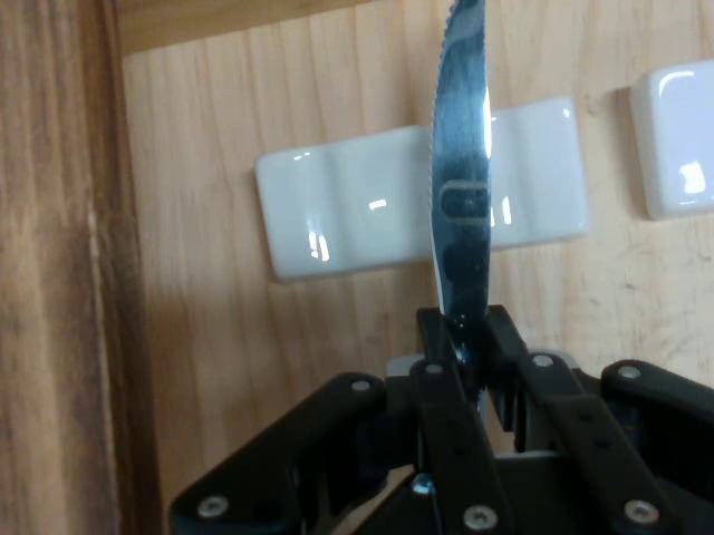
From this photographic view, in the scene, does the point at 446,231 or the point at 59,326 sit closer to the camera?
the point at 59,326

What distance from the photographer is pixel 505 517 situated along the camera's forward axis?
0.090 m

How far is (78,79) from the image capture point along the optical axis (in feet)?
0.455

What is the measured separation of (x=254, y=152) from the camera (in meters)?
0.243

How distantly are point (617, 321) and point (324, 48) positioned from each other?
13.6cm

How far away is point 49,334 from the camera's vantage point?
13.6cm

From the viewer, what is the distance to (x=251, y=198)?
0.794 feet

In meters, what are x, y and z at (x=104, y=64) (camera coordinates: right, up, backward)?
(-0.054, 0.043, -0.145)

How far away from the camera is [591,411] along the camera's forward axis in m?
0.119

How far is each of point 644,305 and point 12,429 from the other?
0.178m

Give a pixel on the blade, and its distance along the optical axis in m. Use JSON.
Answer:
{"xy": [462, 177], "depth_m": 0.173}

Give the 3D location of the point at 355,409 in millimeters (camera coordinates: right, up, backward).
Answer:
(0, -28, -134)

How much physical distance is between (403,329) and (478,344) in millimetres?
47

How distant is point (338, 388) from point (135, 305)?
1.84 inches

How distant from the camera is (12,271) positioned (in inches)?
5.46

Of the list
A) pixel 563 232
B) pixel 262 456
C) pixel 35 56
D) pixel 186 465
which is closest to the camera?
pixel 262 456

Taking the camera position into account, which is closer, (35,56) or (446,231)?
(35,56)

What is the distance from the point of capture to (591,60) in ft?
0.733
